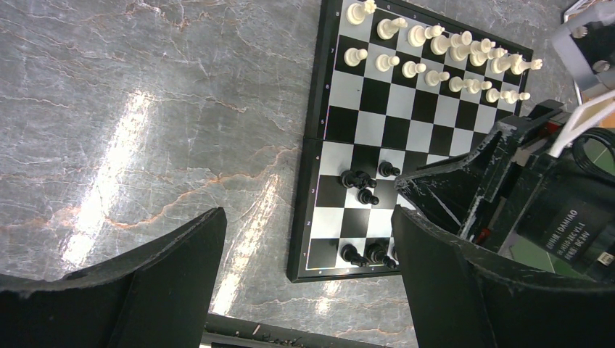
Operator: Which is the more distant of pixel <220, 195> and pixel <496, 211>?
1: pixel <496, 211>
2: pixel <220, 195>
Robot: 2
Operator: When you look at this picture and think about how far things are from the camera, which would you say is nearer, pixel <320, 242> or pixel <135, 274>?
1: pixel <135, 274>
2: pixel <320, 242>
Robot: 1
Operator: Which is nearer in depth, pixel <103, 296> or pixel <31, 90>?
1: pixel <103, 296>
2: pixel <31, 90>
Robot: 1
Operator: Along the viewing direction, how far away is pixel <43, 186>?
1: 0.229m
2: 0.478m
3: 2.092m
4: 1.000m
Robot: 1
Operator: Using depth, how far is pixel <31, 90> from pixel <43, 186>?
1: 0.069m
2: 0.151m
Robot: 1
